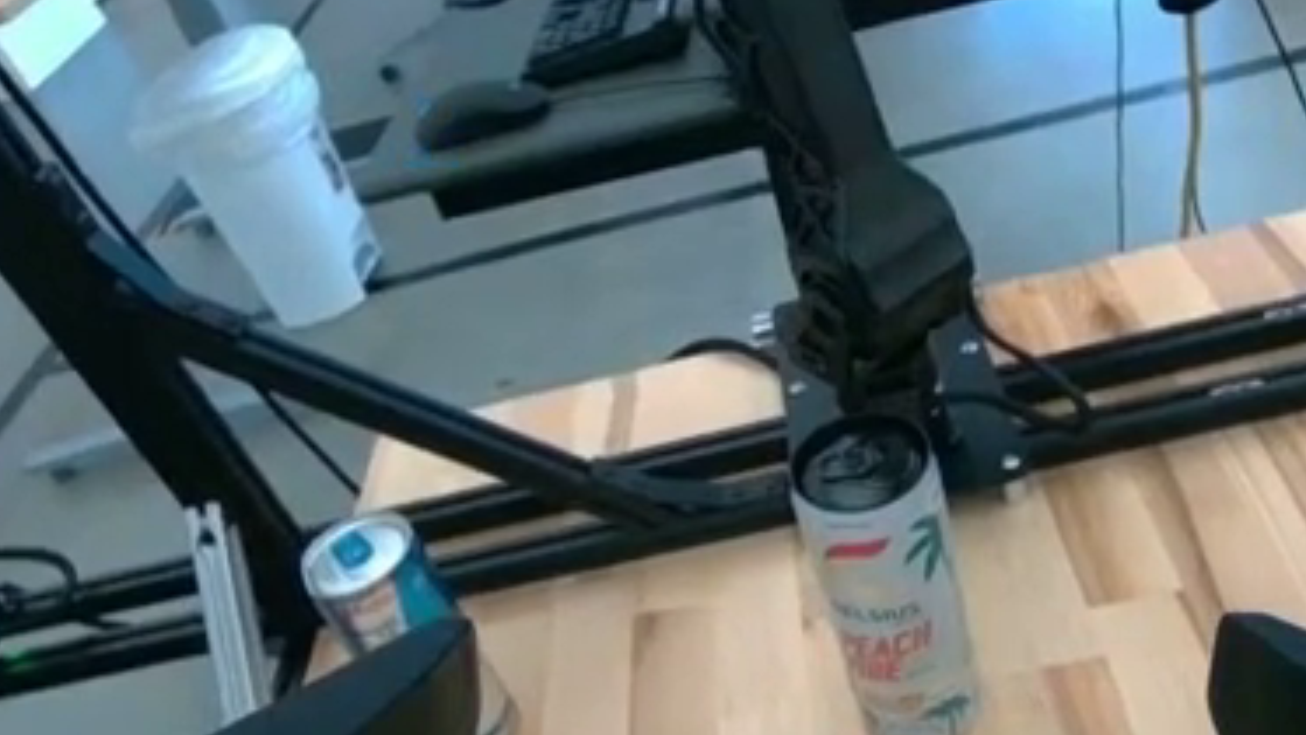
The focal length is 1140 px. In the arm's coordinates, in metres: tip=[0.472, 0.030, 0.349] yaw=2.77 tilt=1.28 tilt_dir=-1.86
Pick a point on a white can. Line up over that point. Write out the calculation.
White can: pixel (891, 614)
Where the gripper would land: below the picture
Gap right in the picture ≈ -0.016 m
Gap up in the picture ≈ 0.240 m
Picture right, in the arm's axes = (cos(yaw), sin(yaw)) = (cos(2.77), sin(2.77)) = (-0.932, 0.363)
Picture up, in the arm's axes = (-sin(yaw), cos(yaw)) = (-0.363, -0.932)
Move = gap right * picture right + gap up * picture up = -0.016 * (-0.932, 0.363) + 0.240 * (-0.363, -0.932) = (-0.072, -0.229) m
New position = tip + move = (0.472, 0.030) + (-0.072, -0.229) = (0.400, -0.199) m
Distance to move = sqrt((-0.072)^2 + (-0.229)^2) = 0.240 m
Already lined up (within 0.02 m)? 0.240 >= 0.02, so no
